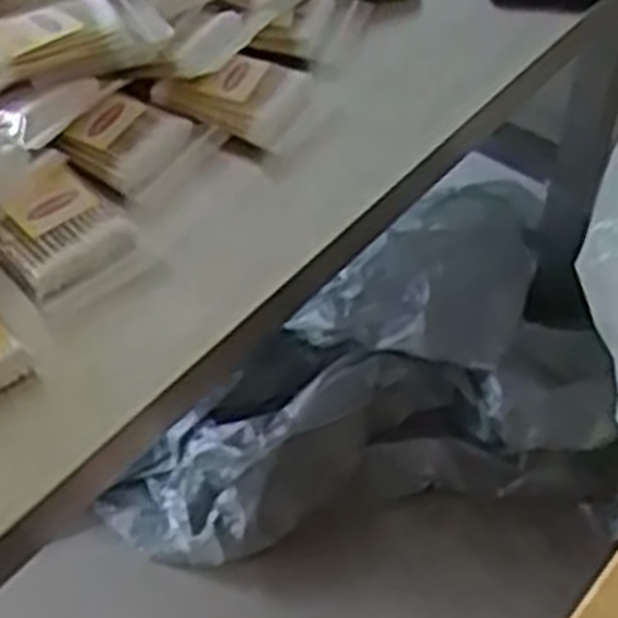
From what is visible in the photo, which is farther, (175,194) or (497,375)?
(497,375)

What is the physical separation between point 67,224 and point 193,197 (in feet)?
0.231

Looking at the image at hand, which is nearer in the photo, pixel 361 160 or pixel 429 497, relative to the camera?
pixel 361 160

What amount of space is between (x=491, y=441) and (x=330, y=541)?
15.7 centimetres

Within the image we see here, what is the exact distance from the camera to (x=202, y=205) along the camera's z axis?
55.7 centimetres

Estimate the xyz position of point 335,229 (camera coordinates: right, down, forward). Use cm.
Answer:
(1.3, -3.9, 54.6)

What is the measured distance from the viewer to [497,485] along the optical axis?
980mm

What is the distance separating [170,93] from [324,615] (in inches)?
19.89

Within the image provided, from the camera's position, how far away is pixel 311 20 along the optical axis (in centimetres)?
64.0

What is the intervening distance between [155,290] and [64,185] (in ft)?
0.232

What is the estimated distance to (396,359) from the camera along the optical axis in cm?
95.8

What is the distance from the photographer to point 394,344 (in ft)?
3.064

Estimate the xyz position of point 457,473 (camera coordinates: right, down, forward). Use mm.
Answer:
(125, 139, 983)

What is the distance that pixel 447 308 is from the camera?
0.925 meters

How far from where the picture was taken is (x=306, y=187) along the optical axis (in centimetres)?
56.4

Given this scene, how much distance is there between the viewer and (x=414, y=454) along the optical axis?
982 mm

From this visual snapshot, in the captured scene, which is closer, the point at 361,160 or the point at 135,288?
the point at 135,288

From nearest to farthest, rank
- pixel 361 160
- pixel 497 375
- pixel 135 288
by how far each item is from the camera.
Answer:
1. pixel 135 288
2. pixel 361 160
3. pixel 497 375

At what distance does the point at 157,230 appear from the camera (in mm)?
539

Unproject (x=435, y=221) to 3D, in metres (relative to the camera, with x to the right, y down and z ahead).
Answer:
(0.107, -0.075, 0.967)

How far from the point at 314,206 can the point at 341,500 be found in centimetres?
46.3

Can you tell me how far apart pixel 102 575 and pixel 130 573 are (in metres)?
0.023

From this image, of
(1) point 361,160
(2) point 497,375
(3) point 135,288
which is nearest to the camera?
(3) point 135,288
